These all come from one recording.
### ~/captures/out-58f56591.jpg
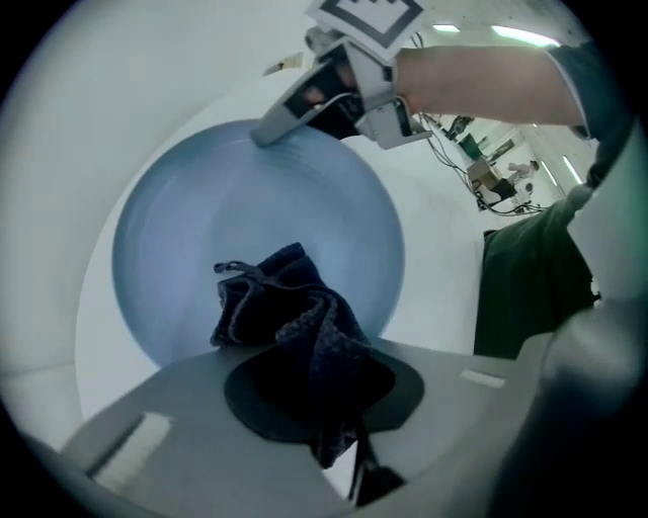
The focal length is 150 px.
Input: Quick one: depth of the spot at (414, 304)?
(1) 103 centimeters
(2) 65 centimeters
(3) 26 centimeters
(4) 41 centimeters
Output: 3
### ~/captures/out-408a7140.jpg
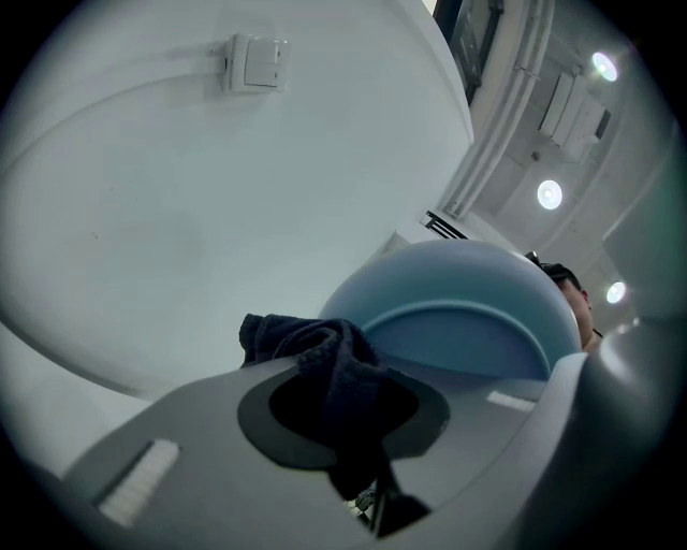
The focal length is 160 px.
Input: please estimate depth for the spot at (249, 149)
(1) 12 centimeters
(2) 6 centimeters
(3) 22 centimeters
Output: 3
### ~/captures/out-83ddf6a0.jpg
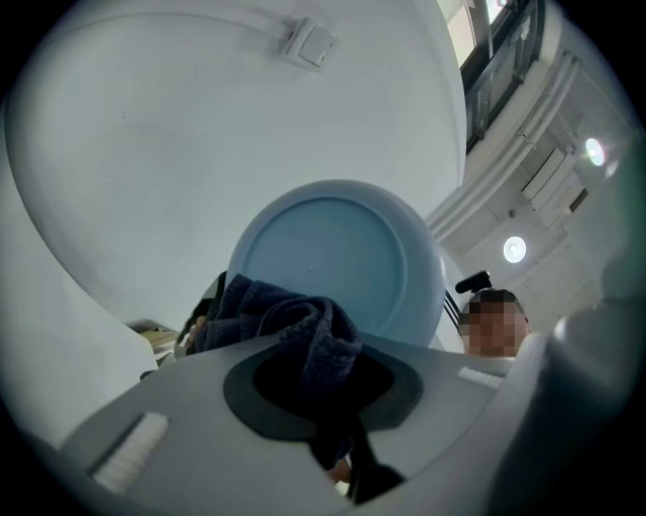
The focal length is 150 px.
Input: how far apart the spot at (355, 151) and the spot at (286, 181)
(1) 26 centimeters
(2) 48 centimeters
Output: 1
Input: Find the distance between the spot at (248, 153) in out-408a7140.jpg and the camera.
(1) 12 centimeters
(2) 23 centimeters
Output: 2
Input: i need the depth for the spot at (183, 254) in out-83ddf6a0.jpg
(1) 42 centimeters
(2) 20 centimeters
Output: 1
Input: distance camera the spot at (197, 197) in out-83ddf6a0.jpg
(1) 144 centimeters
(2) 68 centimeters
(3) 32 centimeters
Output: 3
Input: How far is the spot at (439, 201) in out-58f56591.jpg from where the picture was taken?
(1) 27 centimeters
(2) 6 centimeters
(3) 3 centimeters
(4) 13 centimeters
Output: 1
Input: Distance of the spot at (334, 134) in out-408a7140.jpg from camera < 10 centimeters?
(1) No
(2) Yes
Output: 1
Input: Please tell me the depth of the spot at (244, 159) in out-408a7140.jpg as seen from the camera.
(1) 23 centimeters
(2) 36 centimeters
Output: 1
